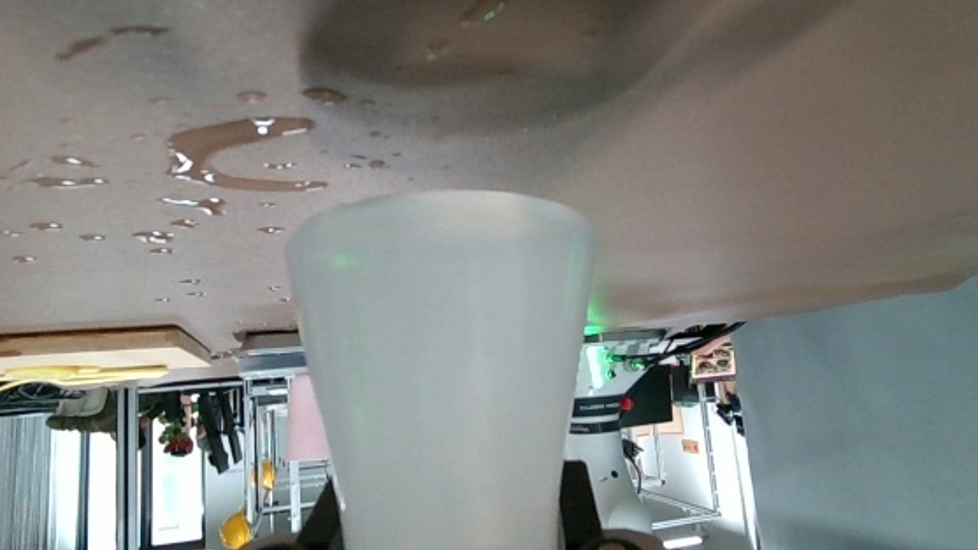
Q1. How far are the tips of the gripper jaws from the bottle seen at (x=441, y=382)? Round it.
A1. 5 cm.

